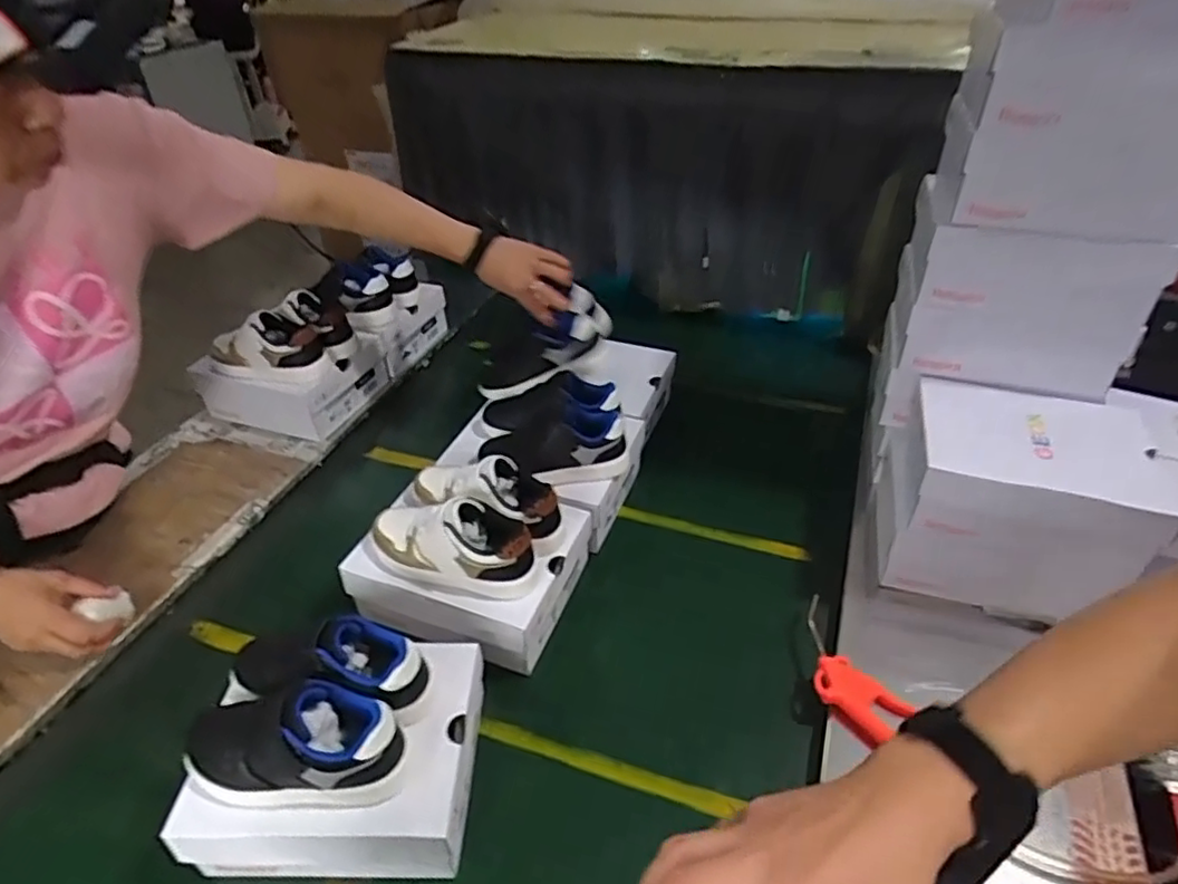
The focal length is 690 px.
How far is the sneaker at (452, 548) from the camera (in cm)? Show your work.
Edge pixels: (373, 523), (535, 563)
Real size across the view ≈ 18.4 cm
Apparent size = √((535 - 373)² + (563 - 523)²) = 167 px
Depth = focal length · real size / apparent size = 690 · 18.4 / 167 = 76.0 cm
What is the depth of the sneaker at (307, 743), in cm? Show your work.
Edge pixels: (186, 743), (406, 743)
Real size across the view ≈ 18.6 cm
Apparent size = 406 - 186 = 220 px
Depth = focal length · real size / apparent size = 690 · 18.6 / 220 = 58.3 cm
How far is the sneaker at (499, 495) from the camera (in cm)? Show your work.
Edge pixels: (415, 476), (560, 525)
Real size across the view ≈ 18.0 cm
Apparent size = √((560 - 415)² + (525 - 476)²) = 153 px
Depth = focal length · real size / apparent size = 690 · 18.0 / 153 = 81.2 cm
